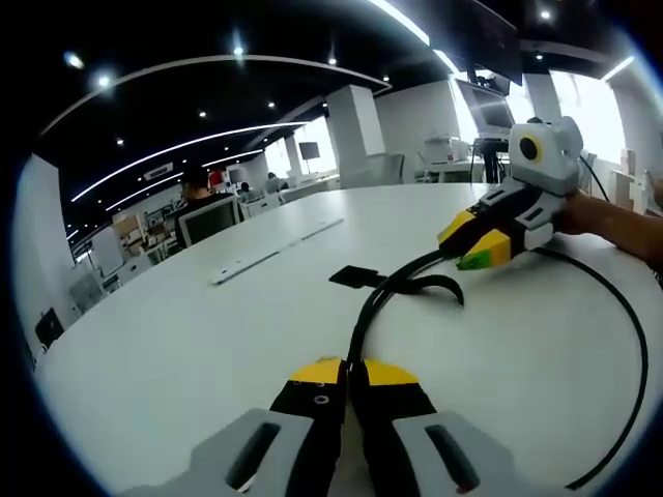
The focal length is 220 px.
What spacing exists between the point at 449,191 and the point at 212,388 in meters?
0.65

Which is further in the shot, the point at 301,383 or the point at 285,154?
the point at 285,154

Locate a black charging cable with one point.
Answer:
(383, 295)

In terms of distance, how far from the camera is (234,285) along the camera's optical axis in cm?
27.3

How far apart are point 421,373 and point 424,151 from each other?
7.972 feet

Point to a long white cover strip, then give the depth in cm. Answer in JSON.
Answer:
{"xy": [275, 249], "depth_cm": 38.0}

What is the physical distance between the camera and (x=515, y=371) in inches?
3.33

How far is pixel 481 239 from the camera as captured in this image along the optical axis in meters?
0.16

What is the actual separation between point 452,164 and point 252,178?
5699mm

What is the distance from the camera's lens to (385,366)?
0.312 ft

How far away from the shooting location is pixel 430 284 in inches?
6.79

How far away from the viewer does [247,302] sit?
224mm

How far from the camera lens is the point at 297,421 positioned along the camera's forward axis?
0.172ft

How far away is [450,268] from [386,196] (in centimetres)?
47.1

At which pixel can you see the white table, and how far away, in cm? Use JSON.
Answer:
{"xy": [188, 342], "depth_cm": 16.8}

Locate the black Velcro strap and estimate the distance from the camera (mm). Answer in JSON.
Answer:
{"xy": [357, 276], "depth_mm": 230}

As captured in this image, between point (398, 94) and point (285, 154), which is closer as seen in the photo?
point (398, 94)

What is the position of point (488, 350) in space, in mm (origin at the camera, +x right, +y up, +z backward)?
(87, -59, -106)

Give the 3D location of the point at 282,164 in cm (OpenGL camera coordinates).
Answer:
(-190.1, 261.9, -573.3)

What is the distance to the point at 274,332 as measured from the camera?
16.9 centimetres
